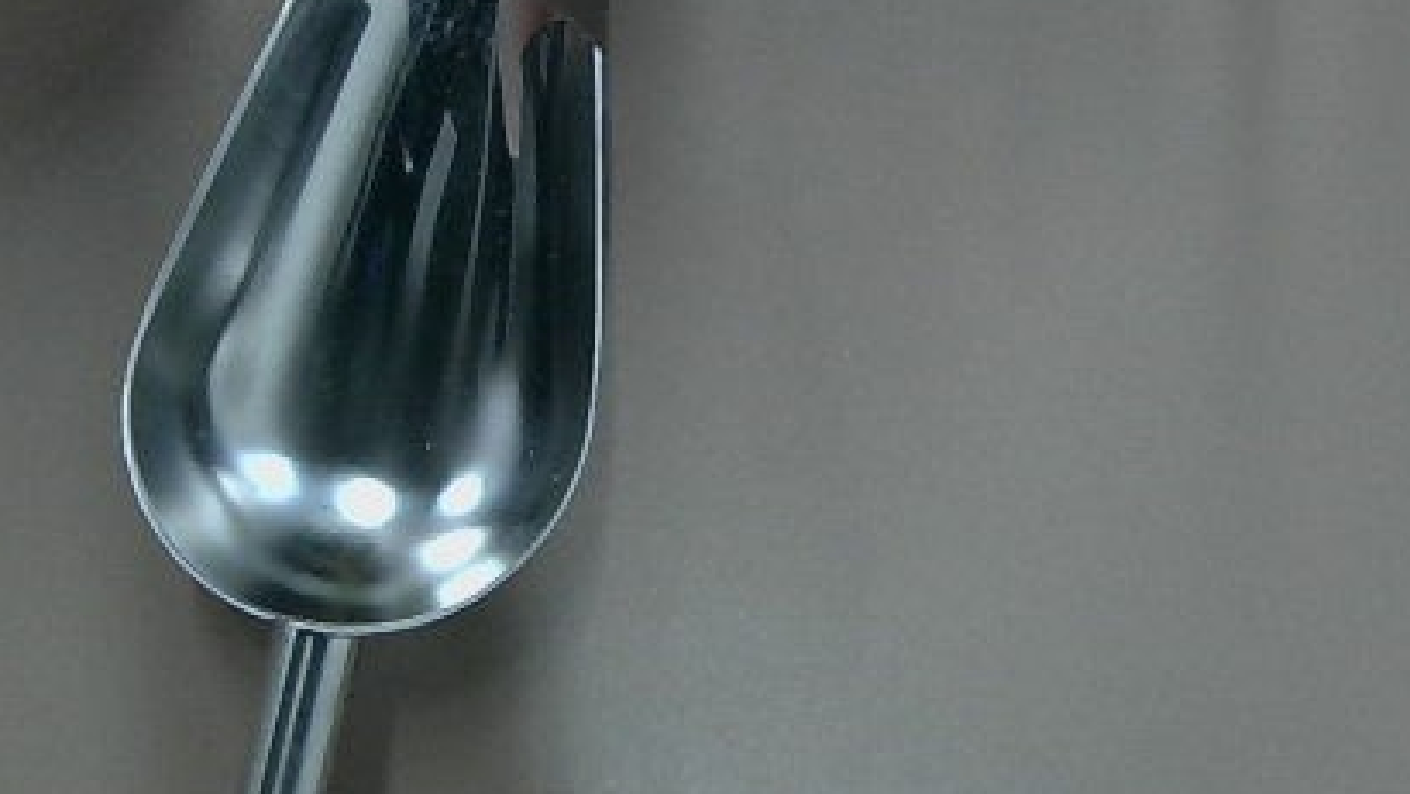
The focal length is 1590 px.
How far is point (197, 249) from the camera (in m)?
0.339
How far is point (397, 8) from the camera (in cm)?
34.8
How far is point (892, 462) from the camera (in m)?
0.372
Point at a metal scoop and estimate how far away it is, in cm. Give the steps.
Pixel: (369, 342)
Endpoints: (125, 432), (479, 593)
Span in the image = √((479 − 125)² + (593 − 432)²) = 389 px
Real span ≈ 8.1 cm
Depth = focal length × real span ÷ span in the image = 1590 × 8.1 ÷ 389 = 33.1 cm
